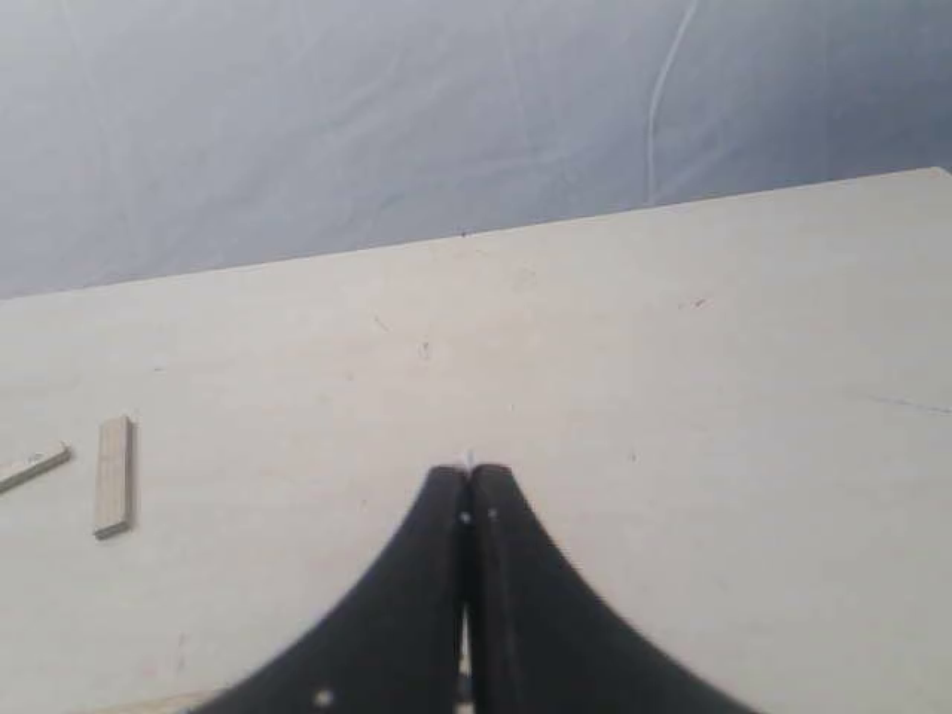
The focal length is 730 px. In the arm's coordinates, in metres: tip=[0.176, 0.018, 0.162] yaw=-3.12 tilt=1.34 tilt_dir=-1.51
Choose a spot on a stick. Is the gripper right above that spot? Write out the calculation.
Stick: at (113, 476)
Where the gripper would land: below the image
Gap right in the image ≈ -0.260 m
Gap up in the image ≈ 0.252 m
Image right, in the arm's axes = (cos(yaw), sin(yaw)) = (cos(-3.12), sin(-3.12)) = (-1.000, -0.022)
Image up, in the arm's axes = (-sin(yaw), cos(yaw)) = (0.022, -1.000)
Move = gap right × image right + gap up × image up = -0.260 × (-1.000, -0.022) + 0.252 × (0.022, -1.000) = (0.266, -0.246) m
Target = tip + move = (0.176, 0.018) + (0.266, -0.246) = (0.442, -0.228) m
Length of the move = √(0.266² + (-0.246)²) = 0.362 m
Lined up (within 0.02 m)? 0.362 ≥ 0.02, so no
